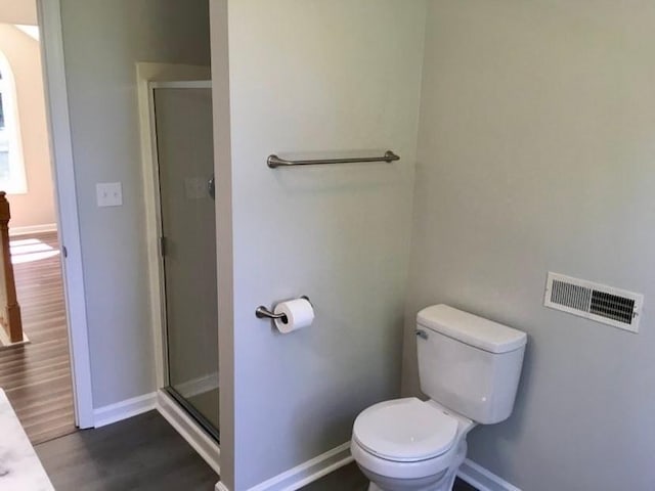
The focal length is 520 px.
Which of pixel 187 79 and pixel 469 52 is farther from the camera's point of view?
pixel 187 79

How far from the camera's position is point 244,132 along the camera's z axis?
1768mm

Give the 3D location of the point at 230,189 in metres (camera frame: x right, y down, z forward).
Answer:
(-0.33, -0.19, 1.79)

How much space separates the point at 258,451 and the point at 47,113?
1.68m

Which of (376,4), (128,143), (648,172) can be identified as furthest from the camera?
(128,143)

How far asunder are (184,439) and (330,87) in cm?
178

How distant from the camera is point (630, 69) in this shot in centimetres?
163

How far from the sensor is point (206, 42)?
266 centimetres

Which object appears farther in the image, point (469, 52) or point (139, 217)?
point (139, 217)

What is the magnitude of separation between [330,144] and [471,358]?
3.19 feet

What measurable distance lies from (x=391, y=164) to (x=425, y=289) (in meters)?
0.59

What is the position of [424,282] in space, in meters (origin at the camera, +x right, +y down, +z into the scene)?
(0.44, 0.17, 2.39)

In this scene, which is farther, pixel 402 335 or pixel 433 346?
pixel 402 335

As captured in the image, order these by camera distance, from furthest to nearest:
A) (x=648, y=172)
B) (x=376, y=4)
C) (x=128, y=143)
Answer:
(x=128, y=143) > (x=376, y=4) > (x=648, y=172)

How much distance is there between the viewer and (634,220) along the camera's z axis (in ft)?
5.49

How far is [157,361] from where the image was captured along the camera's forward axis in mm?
2777

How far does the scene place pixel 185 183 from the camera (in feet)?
8.03

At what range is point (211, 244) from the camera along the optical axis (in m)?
2.31

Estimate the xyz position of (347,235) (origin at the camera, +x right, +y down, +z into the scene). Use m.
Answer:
(0.08, -0.04, 2.19)

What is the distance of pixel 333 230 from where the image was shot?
2.13m

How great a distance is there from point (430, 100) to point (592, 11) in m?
0.69

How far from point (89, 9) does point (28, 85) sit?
4679 millimetres

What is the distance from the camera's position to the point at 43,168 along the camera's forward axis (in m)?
6.44
